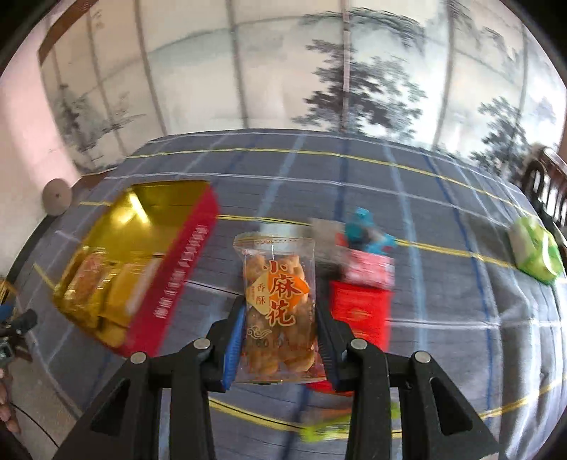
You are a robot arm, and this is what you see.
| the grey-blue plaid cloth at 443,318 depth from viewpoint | 0.173 m |
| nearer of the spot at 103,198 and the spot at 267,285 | the spot at 267,285 |
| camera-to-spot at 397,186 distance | 0.326 m |
